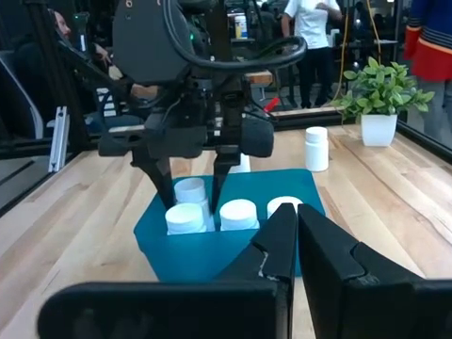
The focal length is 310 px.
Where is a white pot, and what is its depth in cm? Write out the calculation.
Location: (378, 123)
Edge pixels: (362, 130), (395, 130)
Apparent size = 395 − 362 = 33 px
Real size ≈ 6.2 cm
Depth = focal length × real size ÷ apparent size = 310 × 6.2 ÷ 33 = 58.2 cm
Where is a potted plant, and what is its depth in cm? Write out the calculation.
Location: (383, 93)
Edge pixels: (357, 118), (407, 71)
Apparent size = √((407 − 357)² + (118 − 71)²) = 69 px
Real size ≈ 12.6 cm
Depth = focal length × real size ÷ apparent size = 310 × 12.6 ÷ 69 = 56.6 cm
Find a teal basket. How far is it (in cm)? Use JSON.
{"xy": [189, 257], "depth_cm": 28.9}
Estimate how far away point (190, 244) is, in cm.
28.2
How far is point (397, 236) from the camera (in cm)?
36.0
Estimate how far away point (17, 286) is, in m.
0.325
